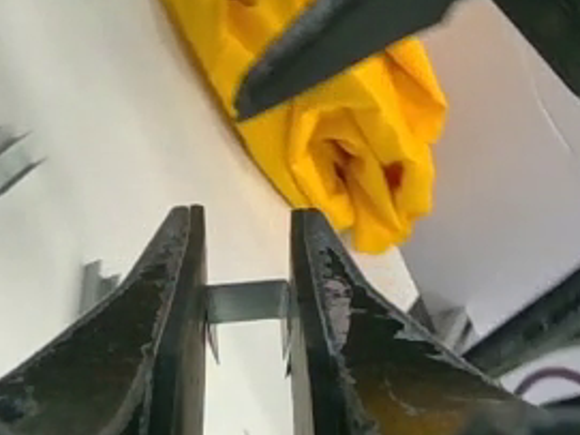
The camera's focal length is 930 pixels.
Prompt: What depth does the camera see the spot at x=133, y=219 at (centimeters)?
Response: 42 cm

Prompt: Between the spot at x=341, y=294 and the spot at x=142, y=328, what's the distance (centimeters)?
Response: 2 cm

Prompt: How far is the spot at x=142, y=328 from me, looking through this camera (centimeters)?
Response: 9 cm

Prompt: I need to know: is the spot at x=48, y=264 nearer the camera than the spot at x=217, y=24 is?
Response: yep

